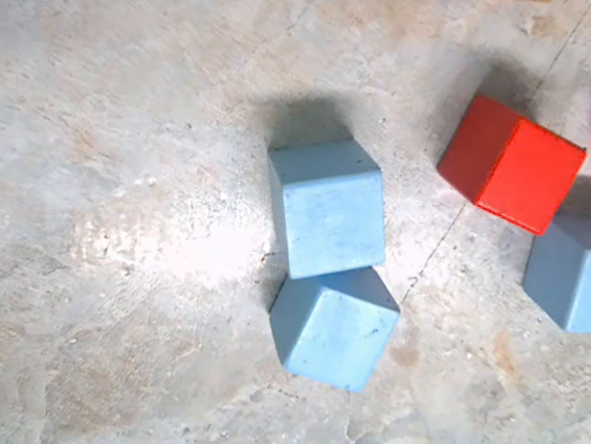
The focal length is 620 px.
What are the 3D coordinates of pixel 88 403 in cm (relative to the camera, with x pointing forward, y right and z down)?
(22.5, -7.1, 5.8)

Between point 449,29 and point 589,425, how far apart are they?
0.599ft

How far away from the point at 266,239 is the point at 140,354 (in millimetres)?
58

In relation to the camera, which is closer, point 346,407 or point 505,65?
point 505,65

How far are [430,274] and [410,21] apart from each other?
8.8 centimetres

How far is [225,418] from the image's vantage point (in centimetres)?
23.9

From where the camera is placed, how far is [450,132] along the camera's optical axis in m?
0.212

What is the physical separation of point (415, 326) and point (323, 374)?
0.053 metres

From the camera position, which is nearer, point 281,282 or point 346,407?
point 281,282

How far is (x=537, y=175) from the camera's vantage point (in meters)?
0.190

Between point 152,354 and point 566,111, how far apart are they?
167 millimetres

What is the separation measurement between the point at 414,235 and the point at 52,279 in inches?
4.85

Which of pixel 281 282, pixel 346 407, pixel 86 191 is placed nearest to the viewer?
pixel 86 191

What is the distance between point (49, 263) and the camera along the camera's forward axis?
203 mm

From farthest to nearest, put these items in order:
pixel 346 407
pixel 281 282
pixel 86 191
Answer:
1. pixel 346 407
2. pixel 281 282
3. pixel 86 191

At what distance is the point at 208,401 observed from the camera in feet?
0.769

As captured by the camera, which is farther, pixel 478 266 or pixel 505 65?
pixel 478 266

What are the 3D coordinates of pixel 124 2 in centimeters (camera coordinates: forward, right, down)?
(17.7, -4.9, -6.0)

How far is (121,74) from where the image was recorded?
18.4 centimetres

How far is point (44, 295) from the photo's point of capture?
0.679 ft

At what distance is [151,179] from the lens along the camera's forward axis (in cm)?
19.8

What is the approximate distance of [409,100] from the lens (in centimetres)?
20.5

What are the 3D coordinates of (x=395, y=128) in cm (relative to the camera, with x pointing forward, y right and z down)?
(20.8, 3.4, -3.0)
